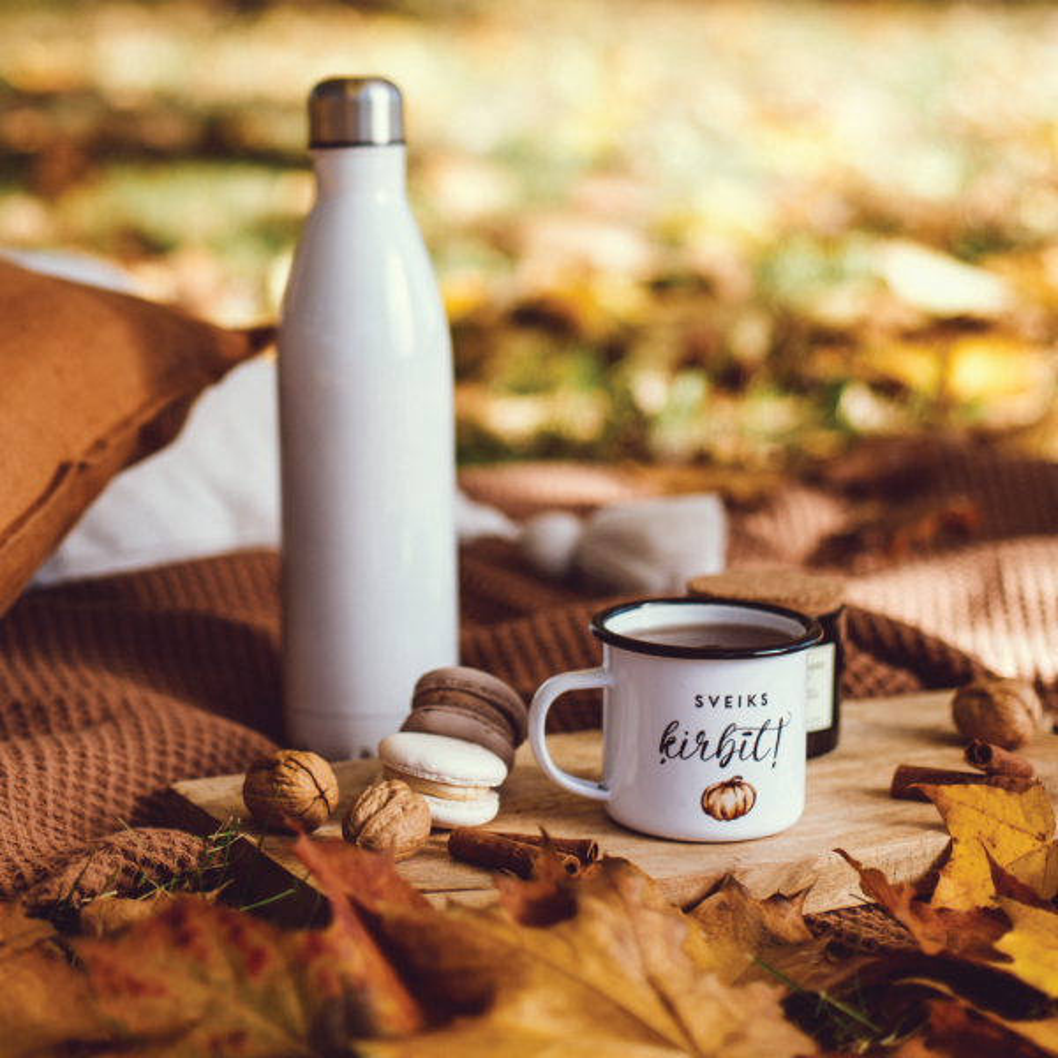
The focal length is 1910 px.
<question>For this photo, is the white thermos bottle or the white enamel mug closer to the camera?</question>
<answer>Of the white thermos bottle and the white enamel mug, the camera is closer to the white enamel mug.</answer>
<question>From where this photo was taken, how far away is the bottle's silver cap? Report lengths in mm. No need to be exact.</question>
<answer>The bottle's silver cap lies at roughly 756 mm from the camera.</answer>
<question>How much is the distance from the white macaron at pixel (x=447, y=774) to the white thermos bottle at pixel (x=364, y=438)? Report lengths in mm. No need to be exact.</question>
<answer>Measured in 3D, the distance from the white macaron at pixel (x=447, y=774) to the white thermos bottle at pixel (x=364, y=438) is 154 mm.</answer>
